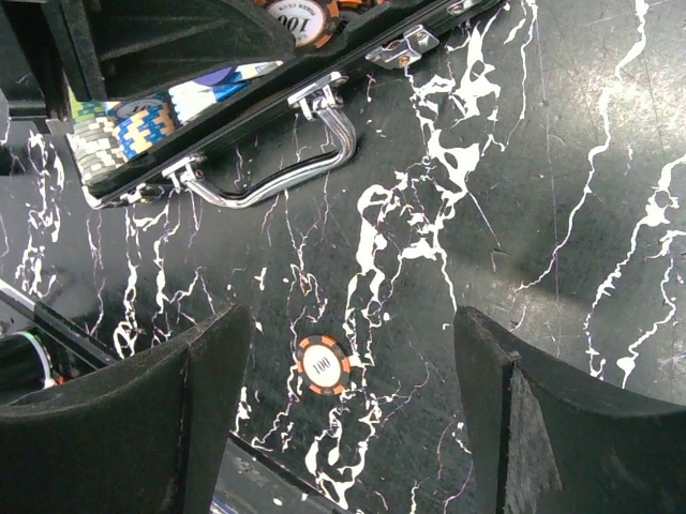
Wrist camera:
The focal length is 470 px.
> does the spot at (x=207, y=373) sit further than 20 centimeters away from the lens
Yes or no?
no
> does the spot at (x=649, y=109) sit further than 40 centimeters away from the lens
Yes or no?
no
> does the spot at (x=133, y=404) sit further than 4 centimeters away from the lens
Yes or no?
yes
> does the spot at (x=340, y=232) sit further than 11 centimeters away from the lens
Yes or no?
yes
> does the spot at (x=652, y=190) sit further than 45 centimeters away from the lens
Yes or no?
no
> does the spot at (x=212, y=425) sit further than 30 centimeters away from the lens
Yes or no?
no
